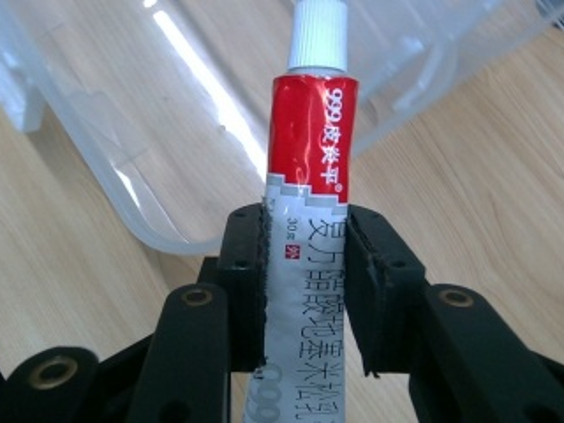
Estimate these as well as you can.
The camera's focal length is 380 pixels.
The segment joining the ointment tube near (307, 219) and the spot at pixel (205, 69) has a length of 23.3 centimetres.
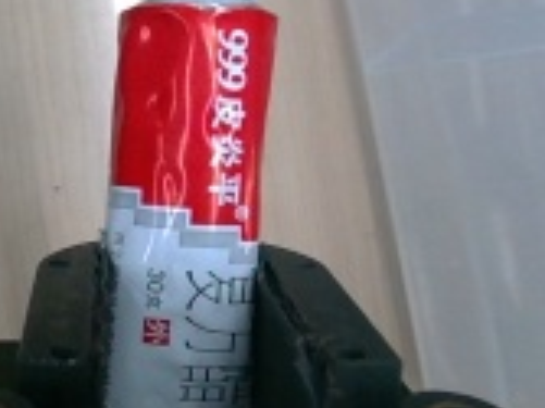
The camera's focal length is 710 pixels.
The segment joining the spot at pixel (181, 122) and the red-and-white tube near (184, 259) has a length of 1.8 centimetres.
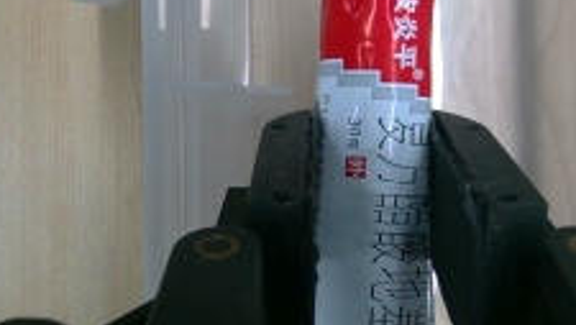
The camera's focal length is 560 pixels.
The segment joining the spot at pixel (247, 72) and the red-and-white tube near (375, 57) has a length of 10.5 centimetres.
